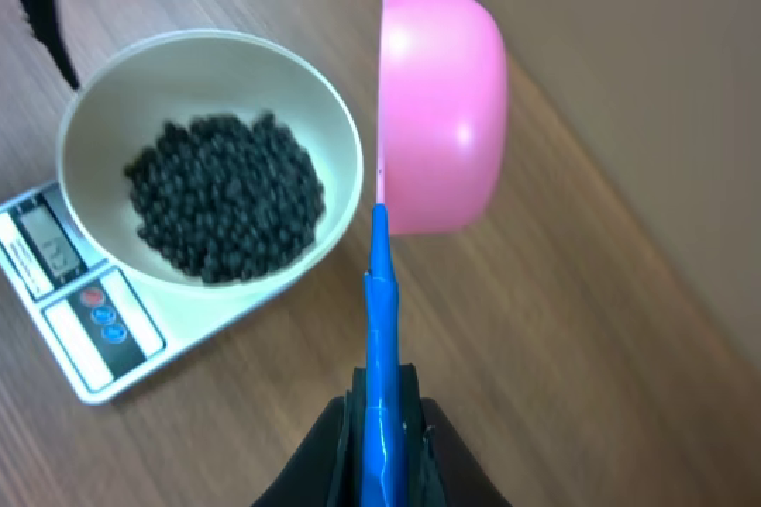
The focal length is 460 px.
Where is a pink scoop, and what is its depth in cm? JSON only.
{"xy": [441, 92], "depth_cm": 12.9}
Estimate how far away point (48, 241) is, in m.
0.31
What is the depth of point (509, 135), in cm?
44.0
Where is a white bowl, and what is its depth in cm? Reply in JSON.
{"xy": [195, 72], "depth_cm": 30.0}
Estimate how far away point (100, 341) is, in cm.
29.8
